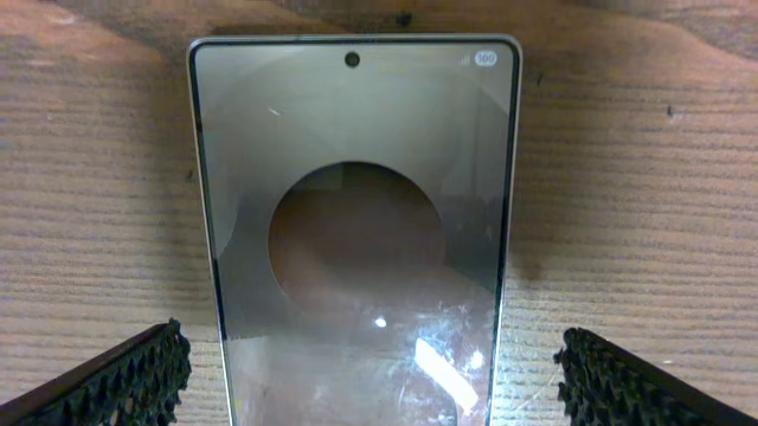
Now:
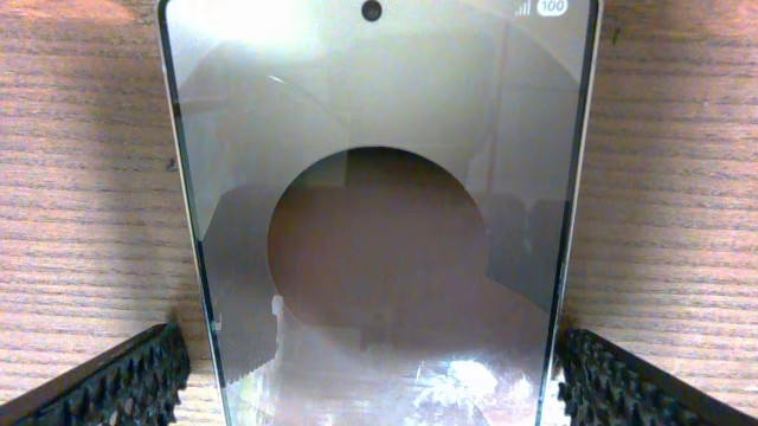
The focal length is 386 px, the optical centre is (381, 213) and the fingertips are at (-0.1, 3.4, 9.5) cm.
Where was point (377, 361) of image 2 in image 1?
[357, 337]
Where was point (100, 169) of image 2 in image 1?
[131, 179]
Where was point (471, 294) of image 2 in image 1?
[434, 280]
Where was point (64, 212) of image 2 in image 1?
[98, 215]
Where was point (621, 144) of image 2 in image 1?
[548, 161]
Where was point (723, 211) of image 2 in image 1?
[631, 213]
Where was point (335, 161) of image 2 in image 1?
[323, 172]
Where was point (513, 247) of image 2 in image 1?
[464, 242]
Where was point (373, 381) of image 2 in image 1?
[354, 355]
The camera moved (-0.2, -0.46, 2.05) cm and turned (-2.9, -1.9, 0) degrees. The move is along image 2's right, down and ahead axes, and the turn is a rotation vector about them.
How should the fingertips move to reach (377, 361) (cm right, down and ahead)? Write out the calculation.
In image 1: (357, 337)
Lens distortion: small
Corrected for the turn = (357, 337) rotated by (2.9, 1.9, 0) degrees = (370, 316)
Parallax in y = 316 − 361 = -45 px
Pixels from centre = 316 − 213 = 103 px
Depth = (focal length × move down − pixels from centre × move ahead) ÷ parallax = (386 × (-0.46) − 103 × 2.05) ÷ (-45) = (-177.56 − 211.15) ÷ (-45) = -388.71 ÷ (-45) = 8.6 cm
Right of the camera = (x − centre x) × depth ÷ focal length = (377 − 381) × 8.6 ÷ 386 = -0.1 cm
Down from the camera = (y − centre y) × depth ÷ focal length = (361 − 213) × 8.6 ÷ 386 = 3.3 cm
From the fingertips = (right, down, depth) − fingertips = (-0.1, 3.3, 8.6) − (-0.1, 3.4, 9.5) = (0.0, -0.1, -0.9) cm
Between the fingers? yes
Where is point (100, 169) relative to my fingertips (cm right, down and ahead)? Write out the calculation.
In image 1: (131, 179)
Lens distortion: small
Corrected for the turn = (131, 179) rotated by (2.9, 1.9, 0) degrees = (147, 160)
Parallax in x = 147 − 100 = 47 px
Pixels from centre = 147 − 381 = -234 px
Depth = (focal length × move right − pixels from centre × move ahead) ÷ parallax = (386 × (-0.2) − (-234) × 2.05) ÷ 47 = (-77.2 − (-479.7)) ÷ 47 = 402.5 ÷ 47 = 8.6 cm
Right of the camera = (x − centre x) × depth ÷ focal length = (100 − 381) × 8.6 ÷ 386 = -6.3 cm
Down from the camera = (y − centre y) × depth ÷ focal length = (169 − 213) × 8.6 ÷ 386 = -1.0 cm
From the fingertips = (right, down, depth) − fingertips = (-6.3, -1.0, 8.6) − (-0.1, 3.4, 9.5) = (-6.2, -4.4, -0.9) cm
Between the fingers? no
